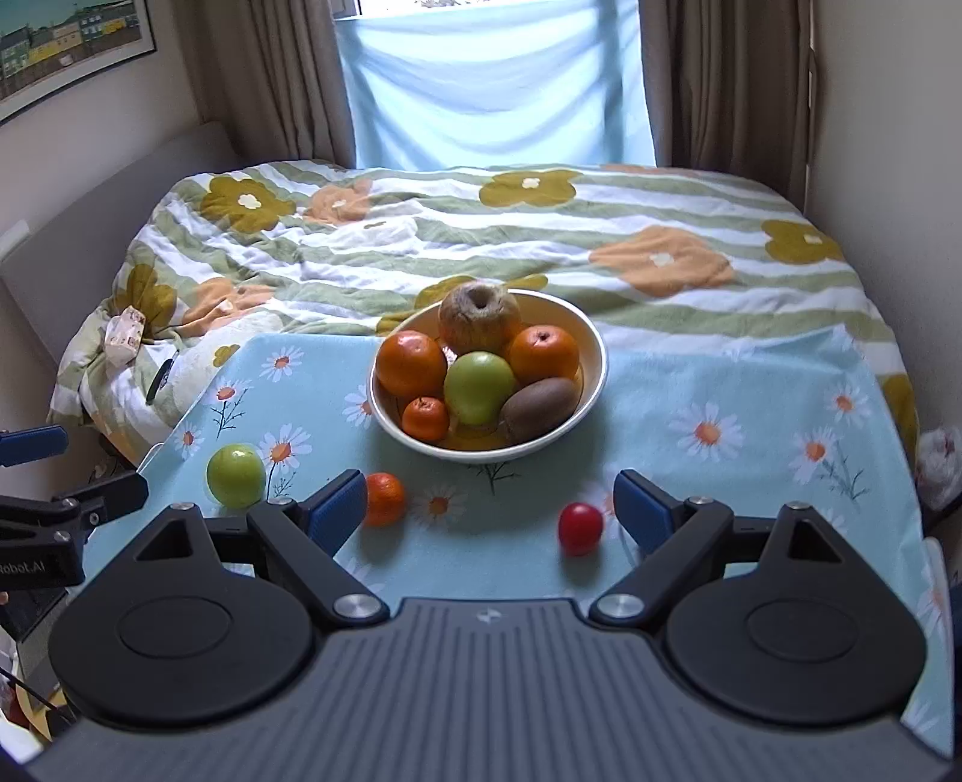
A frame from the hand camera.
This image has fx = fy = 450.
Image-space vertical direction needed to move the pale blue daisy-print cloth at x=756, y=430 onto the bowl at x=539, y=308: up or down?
Up.
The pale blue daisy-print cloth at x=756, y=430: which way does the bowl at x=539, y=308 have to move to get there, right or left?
Right.
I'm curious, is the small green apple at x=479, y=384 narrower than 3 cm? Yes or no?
No.
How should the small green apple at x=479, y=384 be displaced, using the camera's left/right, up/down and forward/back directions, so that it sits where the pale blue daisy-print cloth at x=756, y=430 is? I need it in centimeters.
Right 22.3 cm, down 3.9 cm and back 1.2 cm.
